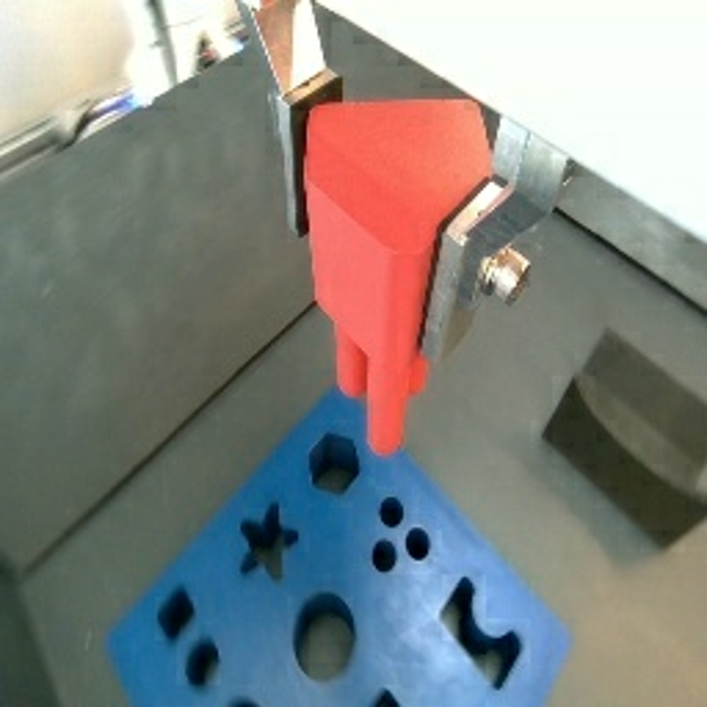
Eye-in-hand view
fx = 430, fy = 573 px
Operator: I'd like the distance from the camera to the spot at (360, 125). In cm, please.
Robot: 13.4cm or so.
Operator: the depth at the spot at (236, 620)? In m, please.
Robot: Approximately 0.300m.
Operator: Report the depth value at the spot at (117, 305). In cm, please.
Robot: 49.1cm from the camera.
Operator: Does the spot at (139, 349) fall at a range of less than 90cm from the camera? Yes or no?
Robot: Yes.
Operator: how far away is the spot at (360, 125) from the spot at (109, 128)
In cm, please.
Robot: ~68.6cm
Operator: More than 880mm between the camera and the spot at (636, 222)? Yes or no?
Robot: No.
